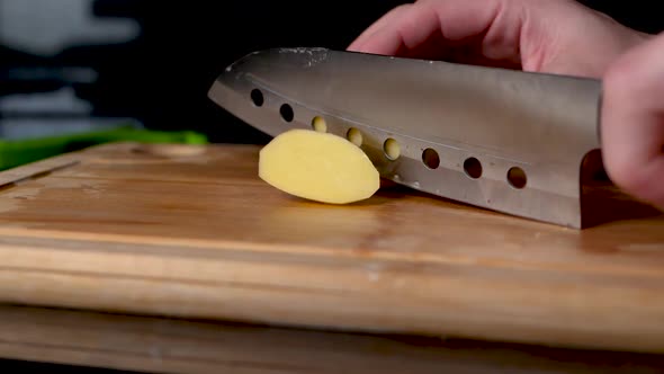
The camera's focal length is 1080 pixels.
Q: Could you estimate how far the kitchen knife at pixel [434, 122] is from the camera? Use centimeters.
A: about 47.6 cm
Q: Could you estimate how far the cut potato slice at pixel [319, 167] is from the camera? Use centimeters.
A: about 47.5 cm
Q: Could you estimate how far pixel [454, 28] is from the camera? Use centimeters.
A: about 55.8 cm
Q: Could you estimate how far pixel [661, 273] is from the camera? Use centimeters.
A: about 39.2 cm
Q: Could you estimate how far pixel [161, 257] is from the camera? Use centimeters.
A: about 41.1 cm
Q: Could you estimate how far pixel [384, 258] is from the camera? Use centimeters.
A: about 40.7 cm
